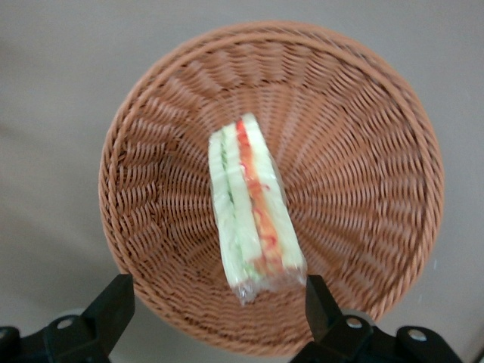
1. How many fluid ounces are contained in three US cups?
Three US cups contain 24 US fluid ounces.
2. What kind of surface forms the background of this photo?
A plain grey surface.
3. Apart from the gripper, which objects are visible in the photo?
A round wicker basket and a wrapped sandwich.
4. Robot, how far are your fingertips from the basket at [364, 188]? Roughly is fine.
0.18 m
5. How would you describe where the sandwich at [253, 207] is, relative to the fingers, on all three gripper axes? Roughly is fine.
0.02 m to the right, 0.03 m up, 0.04 m forward
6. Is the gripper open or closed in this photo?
The gripper is open, with its two jaws set well apart.
